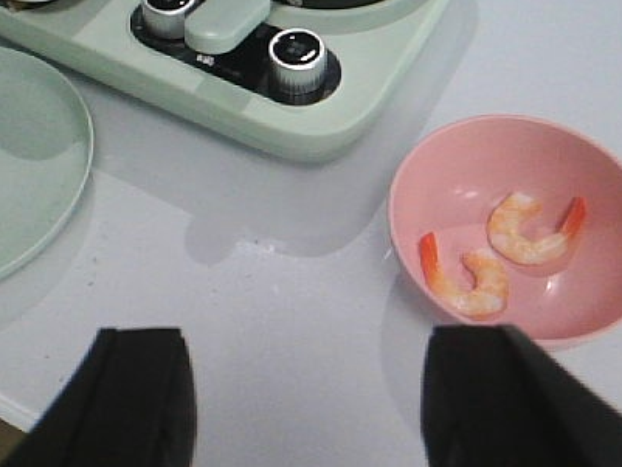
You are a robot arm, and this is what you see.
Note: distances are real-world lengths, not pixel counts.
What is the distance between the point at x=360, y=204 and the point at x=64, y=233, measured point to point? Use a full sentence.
Between the point at x=360, y=204 and the point at x=64, y=233, the distance is 17.5 centimetres.
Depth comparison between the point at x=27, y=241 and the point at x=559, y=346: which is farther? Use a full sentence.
Given the point at x=27, y=241 and the point at x=559, y=346, the farther one from the lens is the point at x=27, y=241.
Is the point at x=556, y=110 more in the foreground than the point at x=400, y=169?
no
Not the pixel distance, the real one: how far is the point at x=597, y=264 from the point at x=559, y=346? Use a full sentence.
Measured point to point, the point at x=597, y=264 and the point at x=559, y=346 are 7.0 centimetres apart.
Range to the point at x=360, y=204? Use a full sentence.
The distance from the camera to the point at x=360, y=204 is 46.0 centimetres.
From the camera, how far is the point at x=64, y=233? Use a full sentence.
The distance from the camera to the point at x=64, y=233 is 44.3 centimetres.
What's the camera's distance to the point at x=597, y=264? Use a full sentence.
The depth of the point at x=597, y=264 is 41.5 centimetres.
